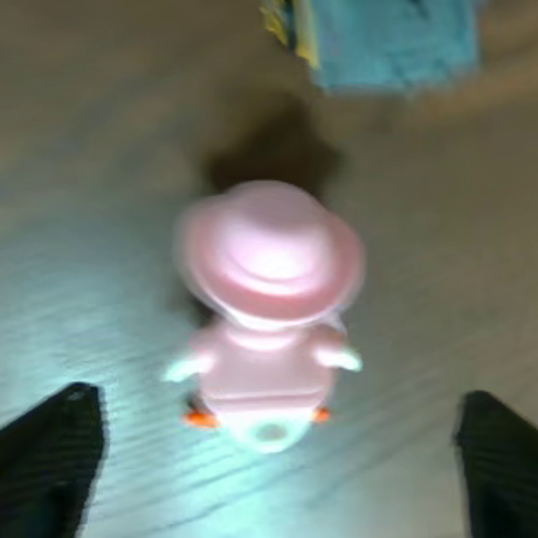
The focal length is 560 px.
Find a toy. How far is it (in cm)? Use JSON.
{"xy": [272, 260], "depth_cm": 18.8}
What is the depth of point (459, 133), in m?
0.23
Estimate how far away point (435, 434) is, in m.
0.28
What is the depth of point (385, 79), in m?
0.16
